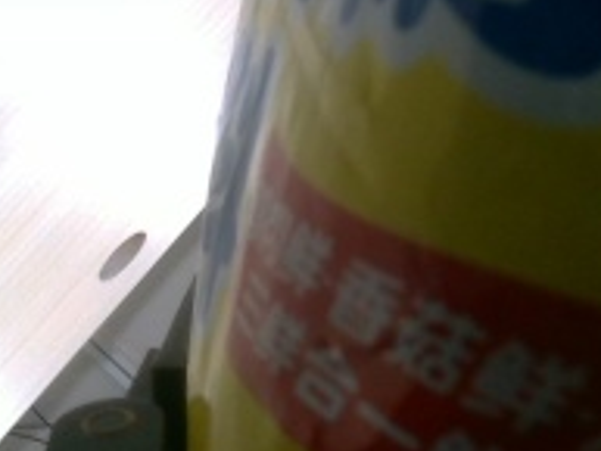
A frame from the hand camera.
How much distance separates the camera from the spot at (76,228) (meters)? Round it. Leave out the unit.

0.40

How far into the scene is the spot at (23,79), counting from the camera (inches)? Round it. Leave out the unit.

11

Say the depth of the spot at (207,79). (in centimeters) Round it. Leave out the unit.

42

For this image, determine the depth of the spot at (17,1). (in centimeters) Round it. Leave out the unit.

24

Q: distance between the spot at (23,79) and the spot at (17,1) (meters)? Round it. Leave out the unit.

0.04

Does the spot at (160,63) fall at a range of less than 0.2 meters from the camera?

No

